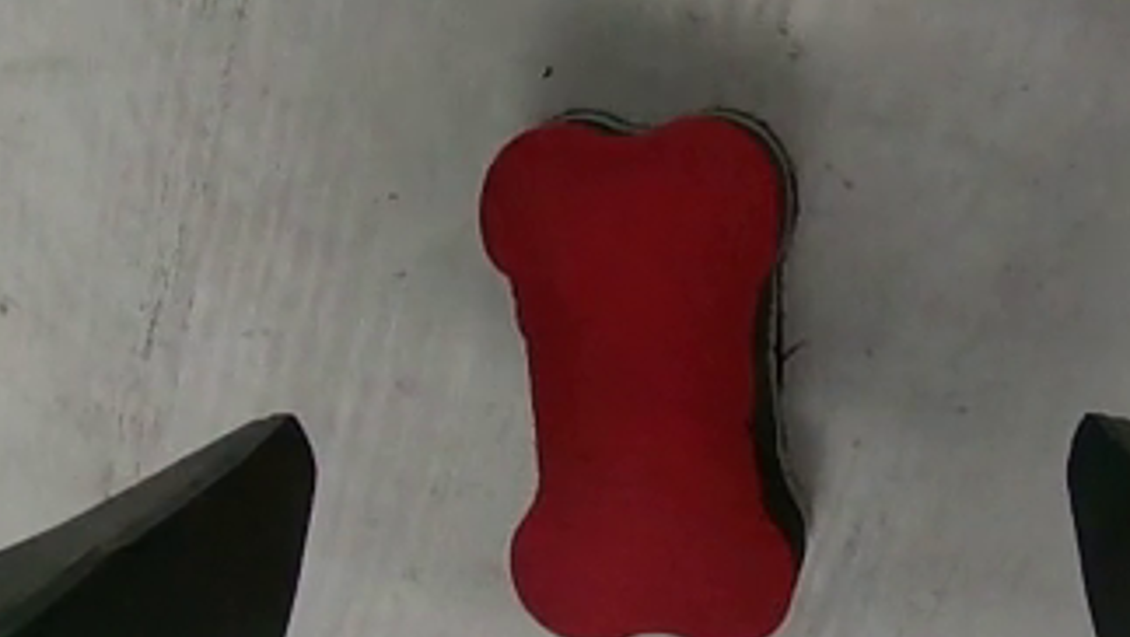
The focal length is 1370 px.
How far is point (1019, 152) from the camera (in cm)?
18.0
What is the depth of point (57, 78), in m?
0.200
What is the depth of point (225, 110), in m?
0.197
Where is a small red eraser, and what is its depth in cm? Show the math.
Position in the image: (634, 239)
Edges: (634, 126), (650, 633)
Span in the image = sqrt((650 - 634)^2 + (633 - 126)^2) = 507 px
Physical span: about 6.8 cm
Depth = focal length * physical span / span in the image = 1370 * 6.8 / 507 = 18.4 cm
